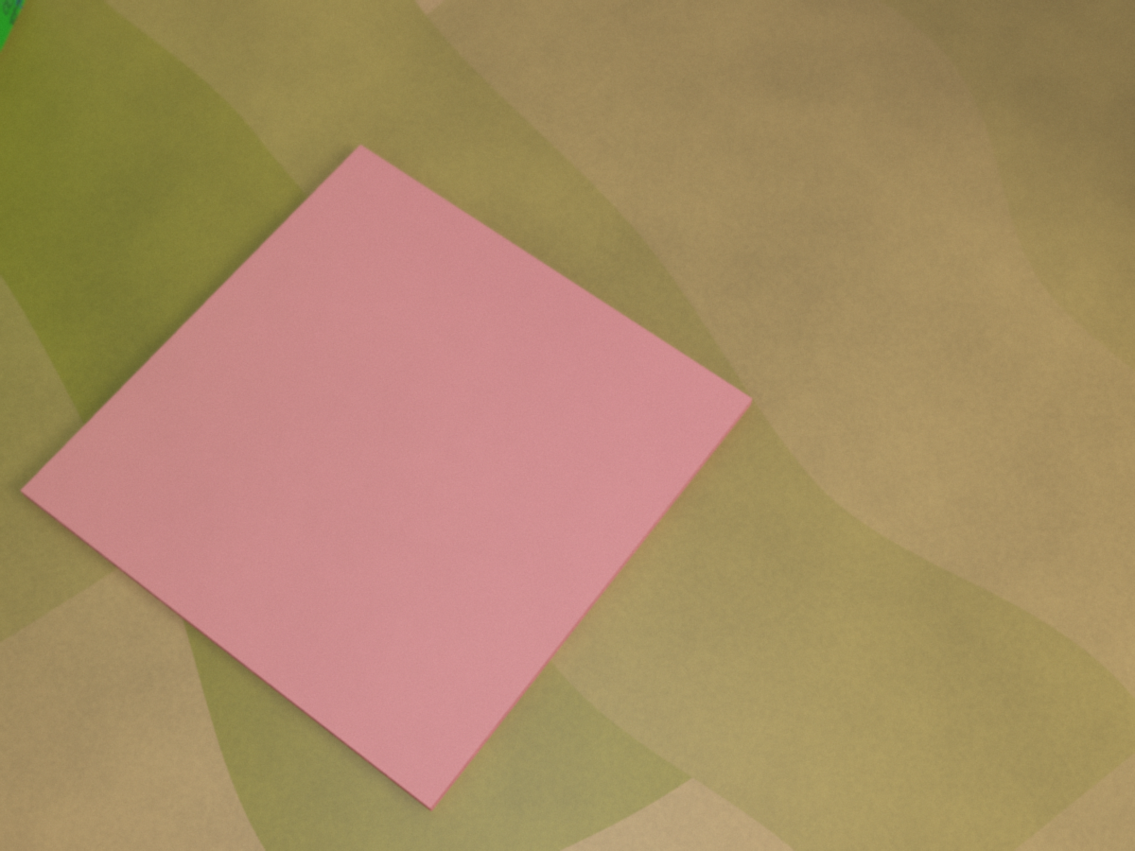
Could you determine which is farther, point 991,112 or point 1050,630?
point 991,112

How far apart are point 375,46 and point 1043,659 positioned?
155 millimetres

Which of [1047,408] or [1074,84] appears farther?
[1074,84]

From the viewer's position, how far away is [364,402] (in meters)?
0.254

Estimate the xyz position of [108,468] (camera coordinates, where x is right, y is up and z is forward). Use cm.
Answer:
(-7.1, -0.7, 24.8)

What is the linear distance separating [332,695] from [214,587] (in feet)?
0.082

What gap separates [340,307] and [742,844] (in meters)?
0.106

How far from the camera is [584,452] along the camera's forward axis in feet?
0.821

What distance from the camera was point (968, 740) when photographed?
0.764 ft

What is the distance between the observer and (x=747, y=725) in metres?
0.234

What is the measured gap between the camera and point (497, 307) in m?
0.261

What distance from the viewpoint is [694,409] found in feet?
0.832

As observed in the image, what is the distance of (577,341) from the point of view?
0.259 metres

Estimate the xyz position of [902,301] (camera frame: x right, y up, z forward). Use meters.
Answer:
(0.055, 0.021, 0.265)

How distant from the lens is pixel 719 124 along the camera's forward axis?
0.920 feet

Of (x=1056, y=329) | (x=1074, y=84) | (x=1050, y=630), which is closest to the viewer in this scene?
(x=1050, y=630)

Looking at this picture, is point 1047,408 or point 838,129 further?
point 838,129

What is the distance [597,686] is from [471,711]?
0.062 feet

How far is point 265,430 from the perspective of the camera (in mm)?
251

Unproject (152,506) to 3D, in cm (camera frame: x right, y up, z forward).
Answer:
(-6.4, -1.2, 24.6)

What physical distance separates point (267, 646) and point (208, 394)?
0.043m

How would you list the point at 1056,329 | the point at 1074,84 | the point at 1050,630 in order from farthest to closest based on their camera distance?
the point at 1074,84 → the point at 1056,329 → the point at 1050,630

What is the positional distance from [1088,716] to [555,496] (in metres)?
0.085
